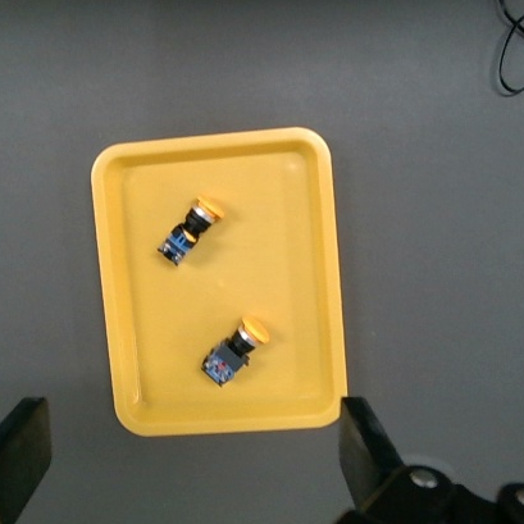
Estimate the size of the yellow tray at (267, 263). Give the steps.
Physical span ≈ 33.1 cm
Edges: (208, 136), (234, 431)
Apparent span = √((234 - 208)² + (431 - 136)²) = 296 px
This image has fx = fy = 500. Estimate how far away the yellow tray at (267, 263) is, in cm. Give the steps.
Depth = focal length · physical span / apparent span = 500 · 33.1 / 296 = 55.9 cm
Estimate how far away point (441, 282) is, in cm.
56.0
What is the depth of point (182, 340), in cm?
58.7
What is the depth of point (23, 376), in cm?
60.6
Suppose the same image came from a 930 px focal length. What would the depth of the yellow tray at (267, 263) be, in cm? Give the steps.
Depth = focal length · physical span / apparent span = 930 · 33.1 / 296 = 104.0 cm
